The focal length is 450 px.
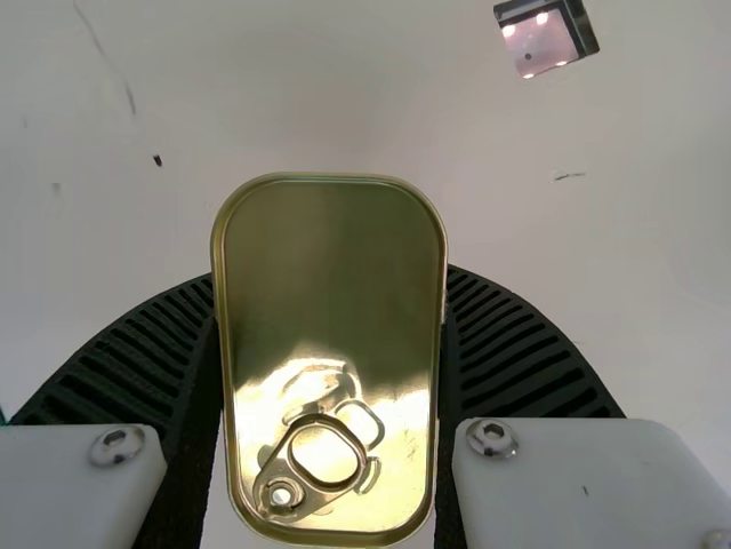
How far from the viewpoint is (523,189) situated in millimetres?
286

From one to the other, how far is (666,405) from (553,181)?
6.58 inches

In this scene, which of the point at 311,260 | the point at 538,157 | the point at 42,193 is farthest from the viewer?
the point at 538,157

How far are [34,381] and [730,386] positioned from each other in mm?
438

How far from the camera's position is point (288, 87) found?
0.27 m

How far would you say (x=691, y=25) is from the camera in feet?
1.00

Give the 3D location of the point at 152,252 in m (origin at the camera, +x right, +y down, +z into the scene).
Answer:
(-0.124, -0.009, 0.258)

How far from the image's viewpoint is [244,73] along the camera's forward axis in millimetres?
268

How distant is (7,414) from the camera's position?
24.7cm

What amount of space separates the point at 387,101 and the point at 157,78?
0.456 ft

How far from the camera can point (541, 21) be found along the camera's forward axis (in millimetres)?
292

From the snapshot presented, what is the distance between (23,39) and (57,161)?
2.90 inches

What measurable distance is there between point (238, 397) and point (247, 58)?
9.03 inches

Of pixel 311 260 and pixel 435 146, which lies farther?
pixel 435 146

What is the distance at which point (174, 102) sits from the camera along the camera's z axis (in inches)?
10.35

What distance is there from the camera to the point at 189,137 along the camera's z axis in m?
0.26

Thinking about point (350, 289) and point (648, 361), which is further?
point (648, 361)

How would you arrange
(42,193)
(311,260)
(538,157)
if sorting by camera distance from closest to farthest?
(311,260)
(42,193)
(538,157)

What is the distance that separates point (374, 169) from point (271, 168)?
2.45 inches

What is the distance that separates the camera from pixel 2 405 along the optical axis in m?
0.25

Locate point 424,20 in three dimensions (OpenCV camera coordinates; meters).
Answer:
(0.037, -0.158, 0.282)

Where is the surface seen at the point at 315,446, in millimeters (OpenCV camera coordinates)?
(-12, 43, 107)

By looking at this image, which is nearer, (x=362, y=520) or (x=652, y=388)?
(x=362, y=520)
